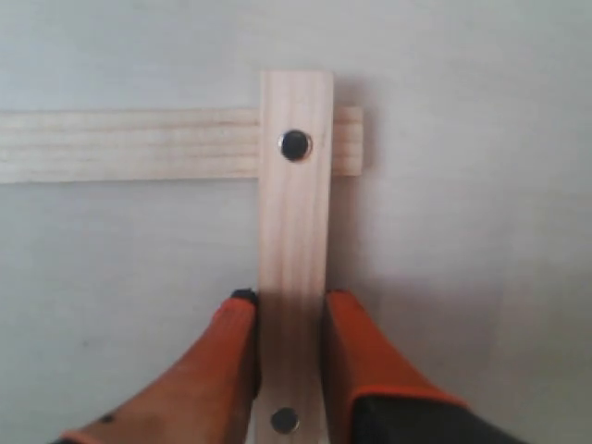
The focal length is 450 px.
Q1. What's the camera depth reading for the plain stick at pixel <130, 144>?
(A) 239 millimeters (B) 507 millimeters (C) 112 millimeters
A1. (C) 112 millimeters

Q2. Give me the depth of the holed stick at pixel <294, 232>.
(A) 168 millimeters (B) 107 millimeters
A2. (B) 107 millimeters

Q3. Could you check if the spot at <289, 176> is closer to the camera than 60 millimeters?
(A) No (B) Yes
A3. (A) No

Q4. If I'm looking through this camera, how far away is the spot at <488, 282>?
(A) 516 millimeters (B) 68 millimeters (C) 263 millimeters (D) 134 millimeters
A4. (D) 134 millimeters

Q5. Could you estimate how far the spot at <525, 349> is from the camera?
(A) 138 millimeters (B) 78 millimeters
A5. (A) 138 millimeters

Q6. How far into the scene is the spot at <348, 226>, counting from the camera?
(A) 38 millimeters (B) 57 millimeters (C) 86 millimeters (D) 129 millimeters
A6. (D) 129 millimeters

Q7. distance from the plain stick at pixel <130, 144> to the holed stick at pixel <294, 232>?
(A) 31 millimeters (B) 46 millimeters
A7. (B) 46 millimeters

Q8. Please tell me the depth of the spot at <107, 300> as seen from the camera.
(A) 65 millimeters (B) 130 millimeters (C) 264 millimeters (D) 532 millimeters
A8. (B) 130 millimeters

